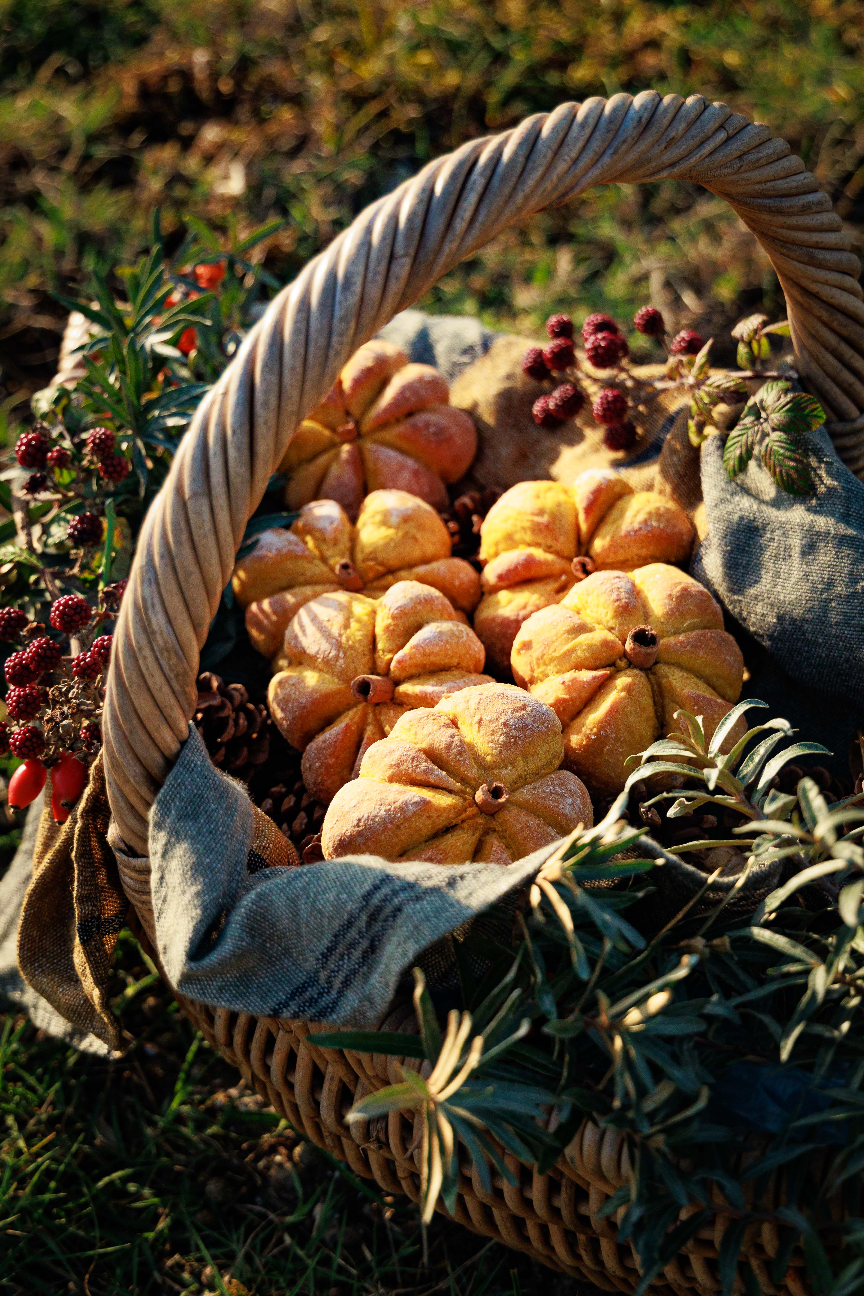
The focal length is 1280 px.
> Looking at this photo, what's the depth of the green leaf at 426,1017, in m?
Maybe 0.391 metres.
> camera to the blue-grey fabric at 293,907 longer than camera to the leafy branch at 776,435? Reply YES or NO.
NO
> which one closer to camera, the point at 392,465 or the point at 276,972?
the point at 276,972
